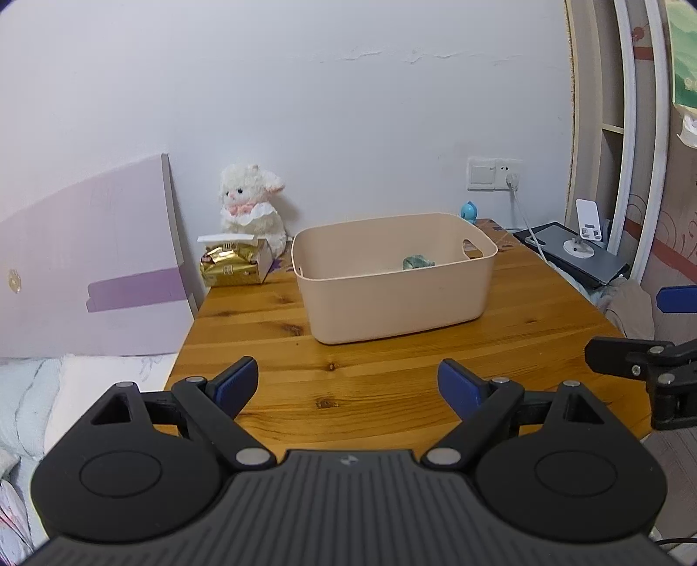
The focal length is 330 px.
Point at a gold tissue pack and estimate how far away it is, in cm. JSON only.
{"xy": [233, 264], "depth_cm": 61.5}
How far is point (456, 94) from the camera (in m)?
0.683
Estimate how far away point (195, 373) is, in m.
0.421
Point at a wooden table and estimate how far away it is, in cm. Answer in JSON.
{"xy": [392, 375], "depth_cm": 39.8}
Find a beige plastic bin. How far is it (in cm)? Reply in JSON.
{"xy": [394, 279], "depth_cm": 39.1}
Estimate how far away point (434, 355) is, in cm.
41.9
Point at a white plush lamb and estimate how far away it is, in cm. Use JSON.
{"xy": [251, 205], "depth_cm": 67.0}
